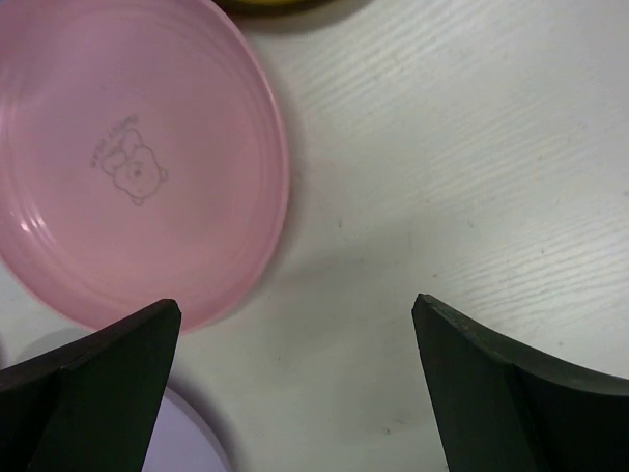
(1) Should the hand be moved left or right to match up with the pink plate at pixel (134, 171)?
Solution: left
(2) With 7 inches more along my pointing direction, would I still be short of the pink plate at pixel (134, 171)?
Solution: no
